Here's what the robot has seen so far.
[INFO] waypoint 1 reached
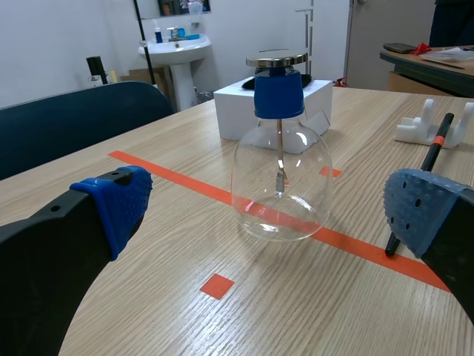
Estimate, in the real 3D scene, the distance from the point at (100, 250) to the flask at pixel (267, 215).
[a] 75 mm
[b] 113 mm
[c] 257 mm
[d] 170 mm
[d]
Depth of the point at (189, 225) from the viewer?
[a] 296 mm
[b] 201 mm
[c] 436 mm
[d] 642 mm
[a]
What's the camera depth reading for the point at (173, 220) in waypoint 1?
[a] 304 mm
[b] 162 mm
[a]
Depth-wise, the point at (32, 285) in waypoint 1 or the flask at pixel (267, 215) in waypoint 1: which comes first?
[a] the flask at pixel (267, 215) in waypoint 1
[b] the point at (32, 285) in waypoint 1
[b]
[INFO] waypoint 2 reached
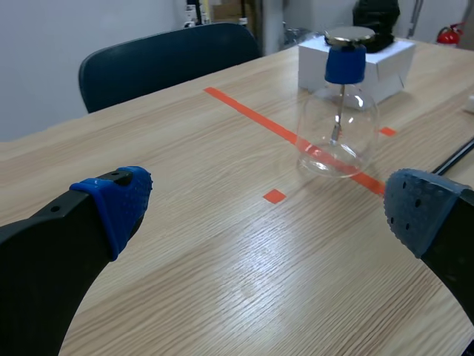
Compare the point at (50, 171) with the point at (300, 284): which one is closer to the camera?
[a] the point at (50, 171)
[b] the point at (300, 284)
[b]
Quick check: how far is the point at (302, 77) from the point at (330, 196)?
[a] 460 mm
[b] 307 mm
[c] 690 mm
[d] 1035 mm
[b]
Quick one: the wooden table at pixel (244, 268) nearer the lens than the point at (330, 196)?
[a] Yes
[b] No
[a]
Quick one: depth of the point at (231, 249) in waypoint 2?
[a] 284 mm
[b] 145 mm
[a]
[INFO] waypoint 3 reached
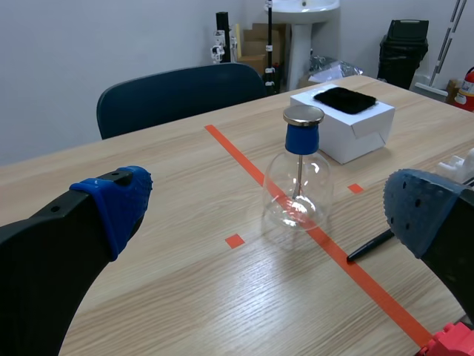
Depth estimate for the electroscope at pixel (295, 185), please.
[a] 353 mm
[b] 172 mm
[a]
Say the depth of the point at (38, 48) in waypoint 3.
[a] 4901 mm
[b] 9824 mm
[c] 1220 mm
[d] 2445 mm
[c]
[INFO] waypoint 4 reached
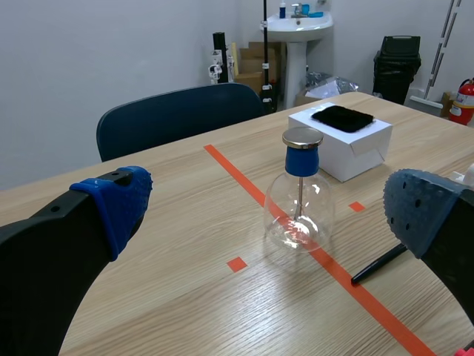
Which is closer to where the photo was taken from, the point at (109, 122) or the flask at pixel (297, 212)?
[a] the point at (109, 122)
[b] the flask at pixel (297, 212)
[b]
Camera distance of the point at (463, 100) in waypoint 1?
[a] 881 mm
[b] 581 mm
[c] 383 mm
[b]
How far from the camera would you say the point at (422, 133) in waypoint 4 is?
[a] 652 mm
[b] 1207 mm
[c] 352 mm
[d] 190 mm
[a]
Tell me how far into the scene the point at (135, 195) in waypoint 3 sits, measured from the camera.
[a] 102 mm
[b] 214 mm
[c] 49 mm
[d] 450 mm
[a]
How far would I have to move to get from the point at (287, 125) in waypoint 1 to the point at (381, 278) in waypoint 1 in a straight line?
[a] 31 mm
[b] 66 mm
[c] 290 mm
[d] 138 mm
[d]
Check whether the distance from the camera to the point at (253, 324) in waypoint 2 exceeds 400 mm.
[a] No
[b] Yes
[a]
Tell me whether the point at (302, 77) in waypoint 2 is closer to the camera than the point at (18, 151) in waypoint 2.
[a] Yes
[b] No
[b]
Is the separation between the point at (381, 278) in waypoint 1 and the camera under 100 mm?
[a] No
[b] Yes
[a]
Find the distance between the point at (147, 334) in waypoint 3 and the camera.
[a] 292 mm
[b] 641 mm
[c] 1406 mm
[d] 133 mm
[a]
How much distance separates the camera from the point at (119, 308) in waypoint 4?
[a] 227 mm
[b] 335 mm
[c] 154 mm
[b]
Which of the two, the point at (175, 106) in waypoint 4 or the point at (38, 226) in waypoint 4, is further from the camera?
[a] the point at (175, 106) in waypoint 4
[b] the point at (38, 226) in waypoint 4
[a]
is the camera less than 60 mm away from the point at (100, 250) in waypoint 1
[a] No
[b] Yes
[a]
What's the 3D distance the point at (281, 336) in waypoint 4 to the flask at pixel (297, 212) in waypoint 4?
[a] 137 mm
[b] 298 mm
[a]
